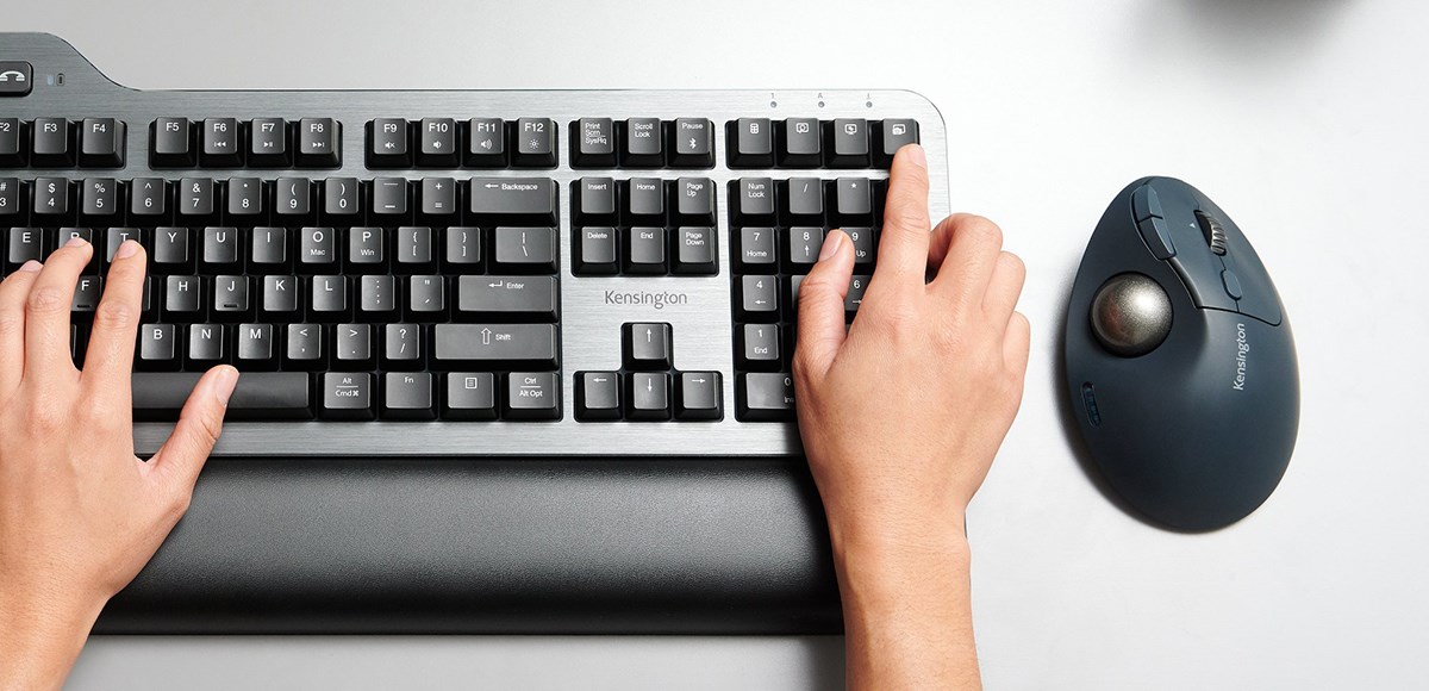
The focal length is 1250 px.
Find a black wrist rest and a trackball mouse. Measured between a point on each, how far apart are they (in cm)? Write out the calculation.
Black wrist rest: pixel (491, 549), depth: about 48.6 cm
Trackball mouse: pixel (1181, 361), depth: about 47.9 cm
Gap across the image: about 27.7 cm
Depth gap = 48.6 - 47.9 = 0.7 cm
Straight-line distance = sqrt(gap across the image^2 + depth gap^2) = sqrt(27.7^2 + 0.7^2) = 27.7 cm
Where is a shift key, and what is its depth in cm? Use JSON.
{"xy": [495, 343], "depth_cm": 48.8}
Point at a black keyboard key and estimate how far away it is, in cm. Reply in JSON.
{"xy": [241, 403], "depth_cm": 48.5}
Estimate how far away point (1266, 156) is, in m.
0.54
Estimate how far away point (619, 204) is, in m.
0.50
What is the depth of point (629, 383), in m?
0.49
